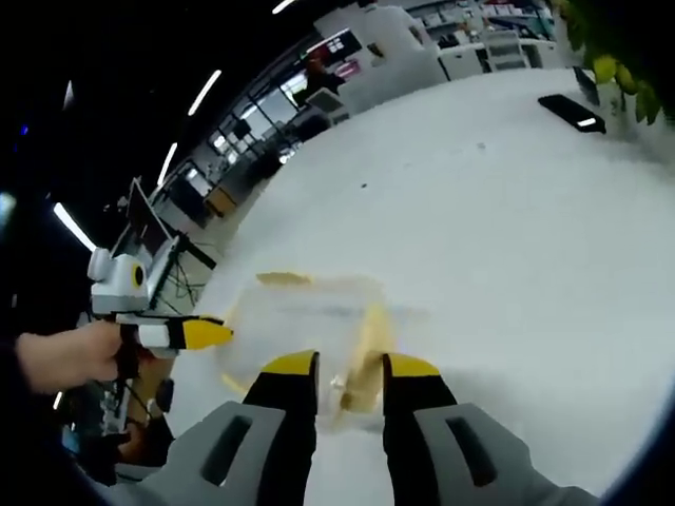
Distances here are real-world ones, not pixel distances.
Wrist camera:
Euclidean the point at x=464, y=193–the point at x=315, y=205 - 0.284 m
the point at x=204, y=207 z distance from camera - 4.503 m
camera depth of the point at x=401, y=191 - 0.305 m
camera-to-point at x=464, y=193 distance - 0.235 m
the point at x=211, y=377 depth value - 0.291 m
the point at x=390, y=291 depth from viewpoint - 0.216 m
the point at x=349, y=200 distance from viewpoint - 0.368 m
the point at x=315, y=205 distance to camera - 0.432 m
